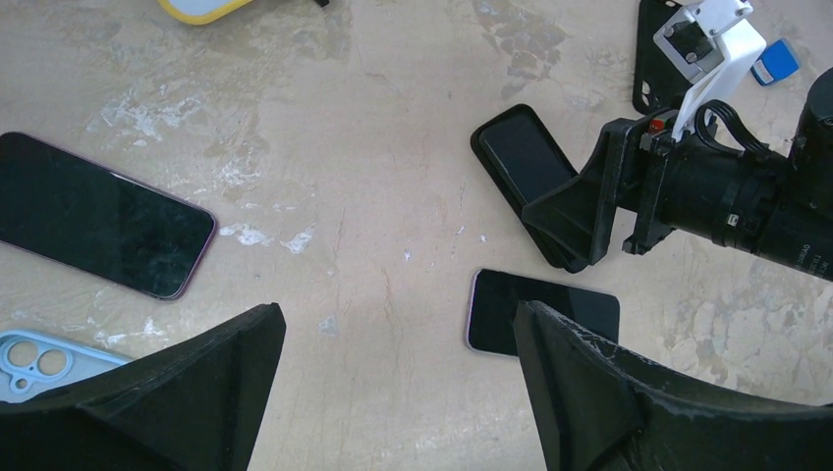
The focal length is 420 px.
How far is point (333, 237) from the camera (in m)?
0.338
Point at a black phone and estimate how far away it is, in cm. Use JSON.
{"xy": [87, 218], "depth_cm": 28.6}
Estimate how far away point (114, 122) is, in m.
0.308
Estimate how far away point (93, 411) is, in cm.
6.5
